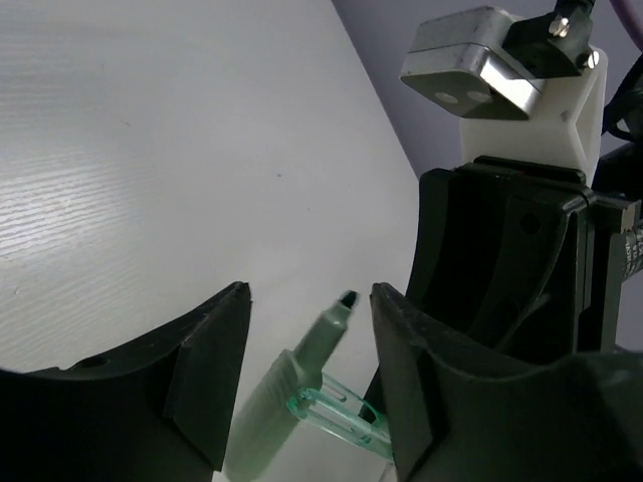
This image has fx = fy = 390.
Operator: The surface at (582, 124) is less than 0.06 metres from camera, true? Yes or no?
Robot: no
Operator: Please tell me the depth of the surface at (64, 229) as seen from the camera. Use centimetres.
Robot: 21.7 centimetres
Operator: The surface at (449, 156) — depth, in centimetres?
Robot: 64.2 centimetres
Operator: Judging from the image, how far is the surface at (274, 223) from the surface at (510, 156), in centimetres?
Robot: 22.0 centimetres
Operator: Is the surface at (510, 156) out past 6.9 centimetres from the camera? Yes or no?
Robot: yes
